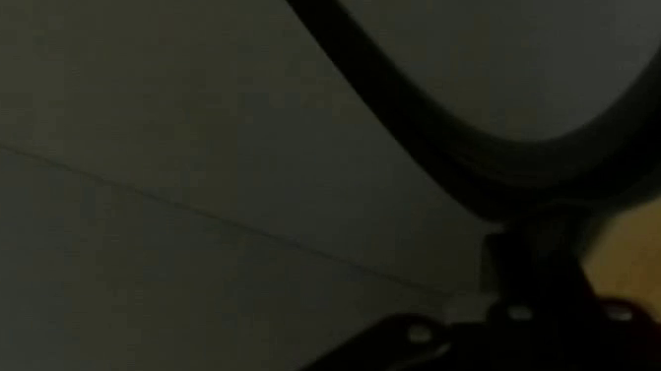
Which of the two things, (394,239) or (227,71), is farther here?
(394,239)

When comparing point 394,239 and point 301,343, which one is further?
point 394,239

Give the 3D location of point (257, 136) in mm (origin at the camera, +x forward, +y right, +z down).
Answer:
(456, -44, -30)

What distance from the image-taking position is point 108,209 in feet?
1.446

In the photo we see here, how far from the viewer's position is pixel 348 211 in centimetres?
48.6

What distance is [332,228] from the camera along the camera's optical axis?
0.491 meters

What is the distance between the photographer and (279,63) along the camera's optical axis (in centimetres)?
43.6

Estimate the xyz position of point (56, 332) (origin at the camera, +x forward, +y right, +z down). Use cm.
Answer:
(33.5, -12.2, 6.6)

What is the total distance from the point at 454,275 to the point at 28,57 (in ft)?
1.003

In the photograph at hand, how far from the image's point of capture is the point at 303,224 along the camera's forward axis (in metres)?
0.487

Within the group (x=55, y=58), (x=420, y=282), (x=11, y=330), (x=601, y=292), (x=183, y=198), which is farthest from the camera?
(x=420, y=282)

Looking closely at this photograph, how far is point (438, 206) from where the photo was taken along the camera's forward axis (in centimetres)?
48.8

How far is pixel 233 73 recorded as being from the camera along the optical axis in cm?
43.7

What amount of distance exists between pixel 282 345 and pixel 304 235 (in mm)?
112

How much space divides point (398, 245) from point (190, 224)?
0.462 feet

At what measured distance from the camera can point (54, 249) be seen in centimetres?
38.7

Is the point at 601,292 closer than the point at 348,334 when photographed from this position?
Yes

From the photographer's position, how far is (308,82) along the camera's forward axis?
0.442 metres

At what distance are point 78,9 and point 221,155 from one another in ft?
0.374

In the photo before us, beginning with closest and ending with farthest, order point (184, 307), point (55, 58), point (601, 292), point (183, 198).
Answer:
point (601, 292), point (184, 307), point (55, 58), point (183, 198)

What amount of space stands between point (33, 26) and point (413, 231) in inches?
10.32

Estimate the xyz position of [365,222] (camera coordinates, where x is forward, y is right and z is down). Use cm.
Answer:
(49.1, 2.5, 2.6)

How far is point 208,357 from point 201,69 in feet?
0.559
